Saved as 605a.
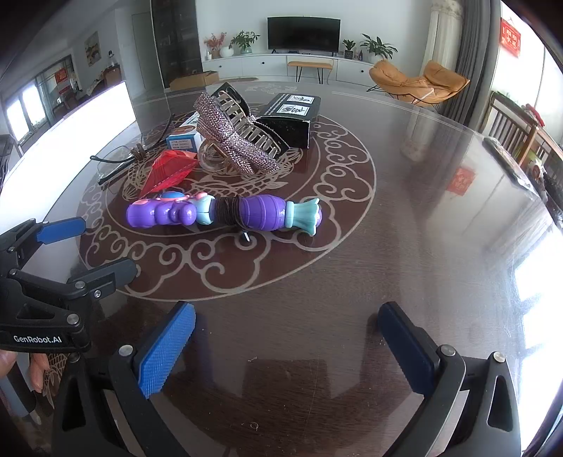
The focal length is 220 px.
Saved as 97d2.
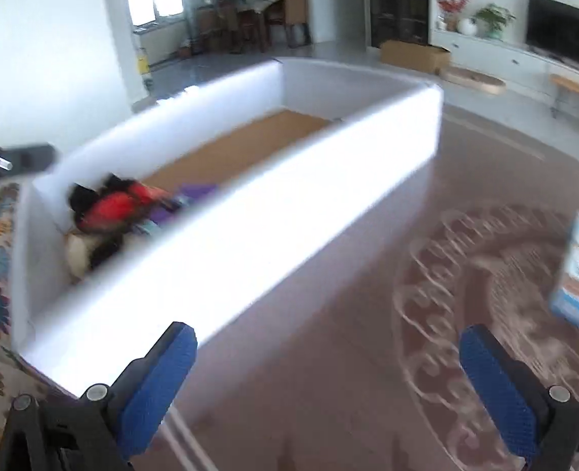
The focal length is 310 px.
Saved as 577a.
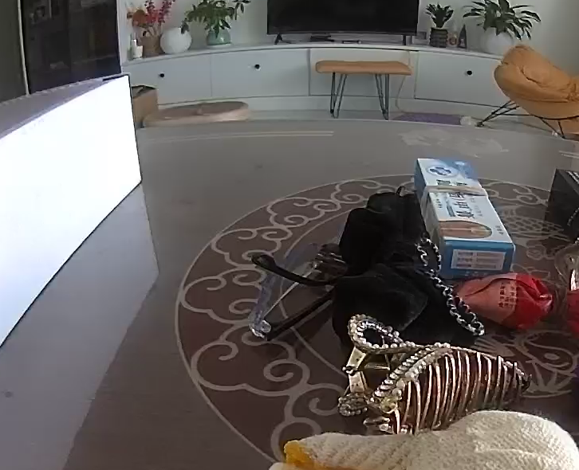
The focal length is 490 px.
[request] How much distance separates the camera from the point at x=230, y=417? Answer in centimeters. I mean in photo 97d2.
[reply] 19.2
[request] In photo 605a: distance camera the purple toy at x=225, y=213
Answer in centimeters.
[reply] 12.6
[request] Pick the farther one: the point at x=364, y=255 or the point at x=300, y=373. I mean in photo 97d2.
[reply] point at x=364, y=255
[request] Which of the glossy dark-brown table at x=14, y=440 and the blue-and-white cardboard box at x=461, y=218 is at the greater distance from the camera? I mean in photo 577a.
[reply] blue-and-white cardboard box
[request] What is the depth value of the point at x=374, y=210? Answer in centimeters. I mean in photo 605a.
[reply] 16.0
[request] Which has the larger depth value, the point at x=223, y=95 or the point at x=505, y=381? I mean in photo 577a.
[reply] point at x=223, y=95
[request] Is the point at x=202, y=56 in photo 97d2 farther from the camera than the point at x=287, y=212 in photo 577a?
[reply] yes
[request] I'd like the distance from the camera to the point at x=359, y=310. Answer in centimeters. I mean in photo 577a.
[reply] 19.4
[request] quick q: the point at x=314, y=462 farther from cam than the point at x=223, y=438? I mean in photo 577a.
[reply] no
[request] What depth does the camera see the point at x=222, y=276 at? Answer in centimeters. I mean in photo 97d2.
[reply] 22.3
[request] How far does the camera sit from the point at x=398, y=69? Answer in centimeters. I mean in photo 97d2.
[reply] 248.1
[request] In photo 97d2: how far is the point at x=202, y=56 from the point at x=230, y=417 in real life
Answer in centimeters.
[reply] 520.7
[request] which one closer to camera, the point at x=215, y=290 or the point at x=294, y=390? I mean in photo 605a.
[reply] point at x=294, y=390
